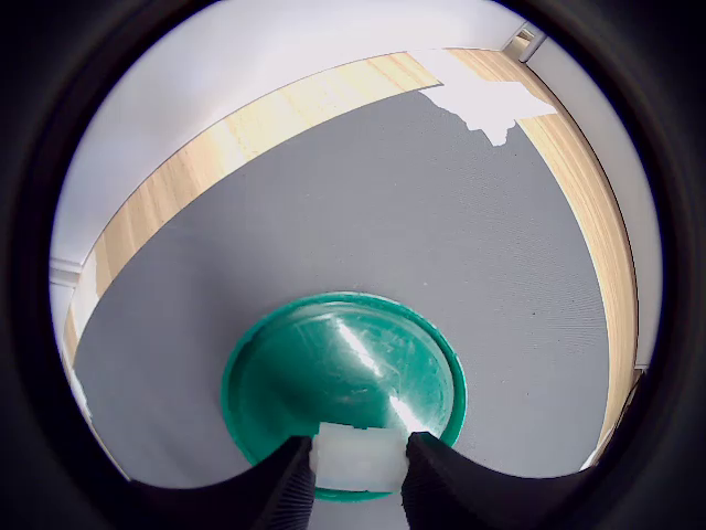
(1) Which of these two is further from the camera: the point at (553, 195), the green lid at pixel (343, 366)?
Solution: the point at (553, 195)
(2) Which of these two is further from the camera: the point at (568, 180), the point at (209, 63)?
Solution: the point at (568, 180)
(3) What's the depth of the point at (354, 510) in this frame?
Solution: about 0.094 m
